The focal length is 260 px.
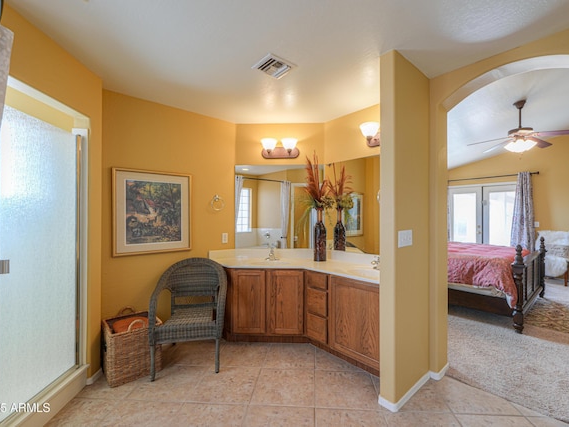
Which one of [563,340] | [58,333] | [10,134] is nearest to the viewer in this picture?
[10,134]

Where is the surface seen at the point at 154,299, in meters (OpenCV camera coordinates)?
(-1.09, 0.73, 2.28)

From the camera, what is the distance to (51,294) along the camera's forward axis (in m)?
1.99

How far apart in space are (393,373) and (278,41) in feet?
7.85

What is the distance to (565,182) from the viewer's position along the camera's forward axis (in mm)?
4998

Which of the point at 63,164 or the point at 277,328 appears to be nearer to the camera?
the point at 63,164

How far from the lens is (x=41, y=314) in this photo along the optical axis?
6.28 feet

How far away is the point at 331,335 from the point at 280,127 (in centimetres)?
242

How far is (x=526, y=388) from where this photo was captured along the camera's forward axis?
6.36 feet

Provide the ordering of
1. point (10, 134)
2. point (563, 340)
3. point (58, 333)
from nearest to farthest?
point (10, 134) < point (58, 333) < point (563, 340)

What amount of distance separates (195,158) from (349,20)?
6.79 ft

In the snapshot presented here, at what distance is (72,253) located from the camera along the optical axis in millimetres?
2154

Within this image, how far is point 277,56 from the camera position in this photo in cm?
190

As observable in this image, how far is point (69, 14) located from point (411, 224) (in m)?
2.52

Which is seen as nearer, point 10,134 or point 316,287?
point 10,134

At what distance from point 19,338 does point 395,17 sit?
302cm

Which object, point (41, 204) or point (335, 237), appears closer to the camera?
point (41, 204)

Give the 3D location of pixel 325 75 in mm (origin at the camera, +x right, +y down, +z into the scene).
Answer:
(343, -1128, 2123)

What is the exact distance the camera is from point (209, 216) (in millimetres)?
3083

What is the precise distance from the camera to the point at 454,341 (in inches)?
107

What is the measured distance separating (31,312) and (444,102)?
3.39 metres

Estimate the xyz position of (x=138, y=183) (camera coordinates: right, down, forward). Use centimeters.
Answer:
(-141, -29, 263)

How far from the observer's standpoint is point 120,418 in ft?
5.90
